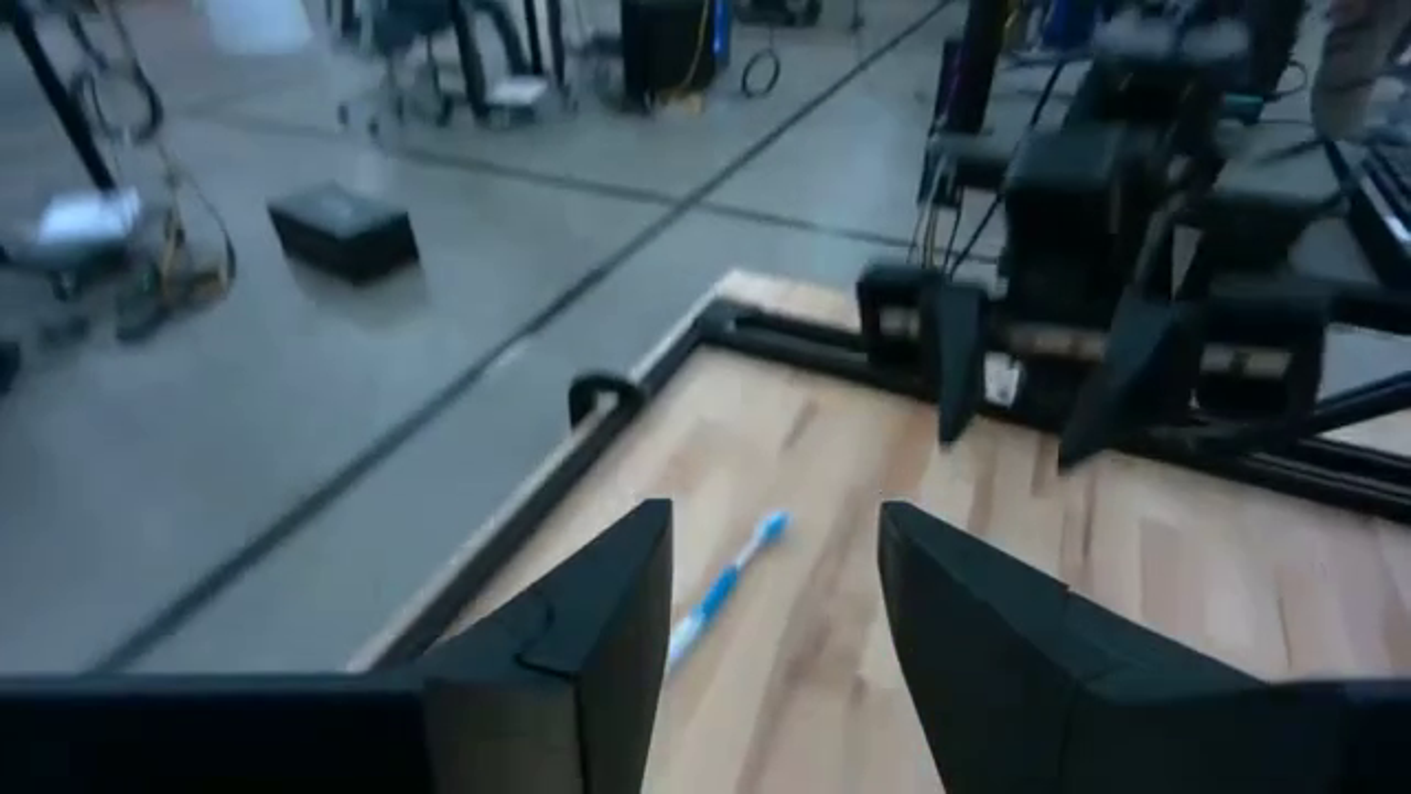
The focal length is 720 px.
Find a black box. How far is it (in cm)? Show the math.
Position in the image: (345, 232)
Edge pixels: (269, 204), (415, 261)
Apparent size = √((415 - 269)² + (261 - 204)²) = 157 px
True size ≈ 60.4 cm
Depth = focal length · true size / apparent size = 720 · 60.4 / 157 = 277.0 cm
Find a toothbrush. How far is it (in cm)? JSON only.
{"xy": [693, 625], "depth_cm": 50.3}
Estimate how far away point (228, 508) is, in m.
1.762
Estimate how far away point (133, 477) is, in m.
1.850
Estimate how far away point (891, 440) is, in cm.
67.2
